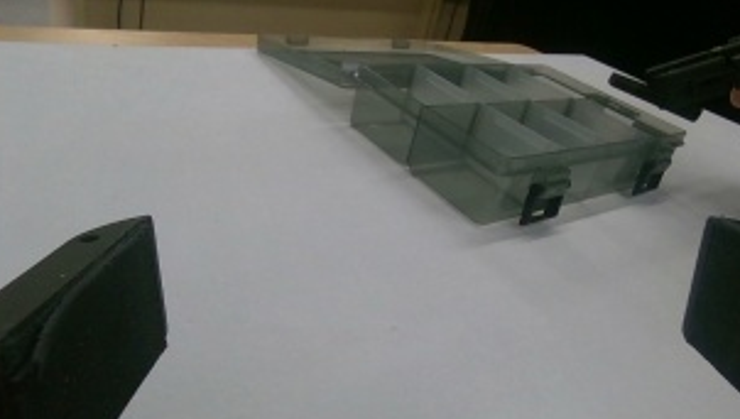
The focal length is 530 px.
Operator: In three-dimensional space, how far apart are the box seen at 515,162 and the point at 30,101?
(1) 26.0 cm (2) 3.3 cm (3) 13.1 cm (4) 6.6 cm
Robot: (1) 26.0 cm
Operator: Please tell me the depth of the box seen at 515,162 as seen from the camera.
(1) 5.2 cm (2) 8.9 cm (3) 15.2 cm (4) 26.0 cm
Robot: (4) 26.0 cm
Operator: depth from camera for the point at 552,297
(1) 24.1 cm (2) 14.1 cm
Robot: (1) 24.1 cm
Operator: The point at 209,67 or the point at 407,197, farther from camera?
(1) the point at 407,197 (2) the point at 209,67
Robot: (2) the point at 209,67
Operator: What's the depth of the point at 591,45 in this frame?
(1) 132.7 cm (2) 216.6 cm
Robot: (1) 132.7 cm
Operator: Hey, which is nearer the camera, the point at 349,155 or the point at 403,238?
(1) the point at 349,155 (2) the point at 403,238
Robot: (2) the point at 403,238
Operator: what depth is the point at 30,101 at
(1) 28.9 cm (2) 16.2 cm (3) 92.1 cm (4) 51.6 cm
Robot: (1) 28.9 cm
